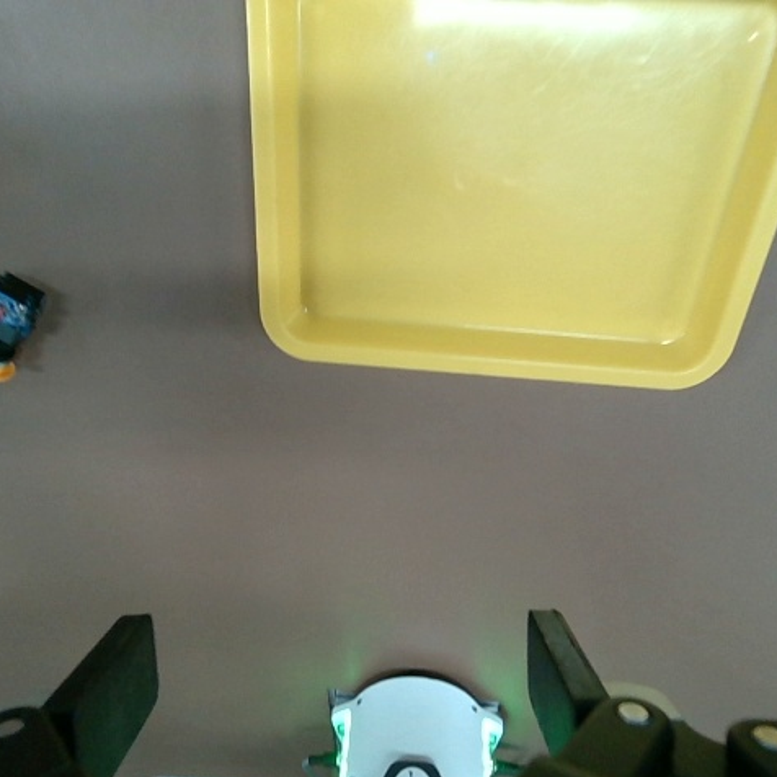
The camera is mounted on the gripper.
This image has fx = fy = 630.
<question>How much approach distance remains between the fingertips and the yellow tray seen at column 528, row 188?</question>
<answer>approximately 10.8 inches</answer>
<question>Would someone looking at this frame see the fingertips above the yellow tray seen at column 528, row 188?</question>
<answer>no</answer>
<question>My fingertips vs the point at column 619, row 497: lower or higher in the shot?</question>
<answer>lower</answer>
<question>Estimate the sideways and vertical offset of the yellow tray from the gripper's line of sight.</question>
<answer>right 4.3 inches, then up 6.5 inches</answer>
